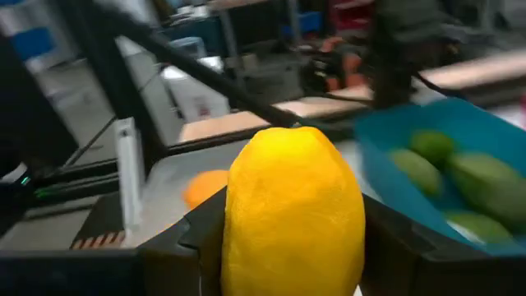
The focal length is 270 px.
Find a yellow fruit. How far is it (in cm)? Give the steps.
Position in the image: (294, 233)
Endpoints: (225, 211), (363, 211)
Apparent size = 363 - 225 = 138 px
Actual size ≈ 4.1 cm
Depth = focal length × actual size / apparent size = 270 × 4.1 / 138 = 8.0 cm
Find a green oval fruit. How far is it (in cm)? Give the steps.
Position in the image: (422, 173)
Endpoints: (399, 150), (439, 191)
Apparent size = √((439 - 399)² + (191 - 150)²) = 57 px
Actual size ≈ 5.2 cm
Depth = focal length × actual size / apparent size = 270 × 5.2 / 57 = 24.6 cm
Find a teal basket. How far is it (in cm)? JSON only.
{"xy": [481, 132], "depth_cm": 27.0}
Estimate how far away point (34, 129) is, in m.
2.09
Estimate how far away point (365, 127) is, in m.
0.31
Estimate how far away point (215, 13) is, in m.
2.09
